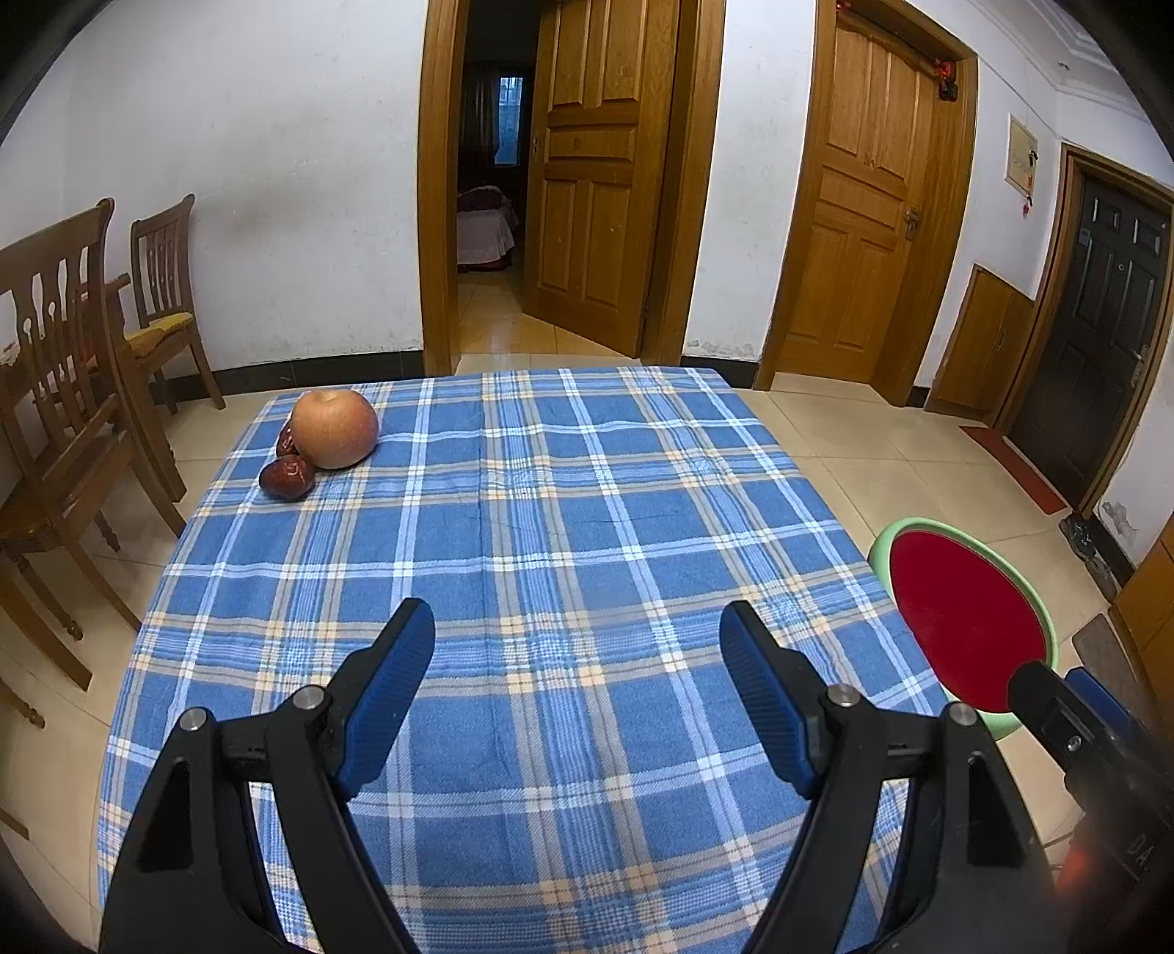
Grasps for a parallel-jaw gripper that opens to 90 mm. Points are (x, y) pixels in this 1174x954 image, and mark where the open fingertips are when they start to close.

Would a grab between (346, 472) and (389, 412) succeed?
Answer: No

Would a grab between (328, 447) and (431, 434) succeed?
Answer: No

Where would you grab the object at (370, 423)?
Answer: [[287, 435], [380, 424]]

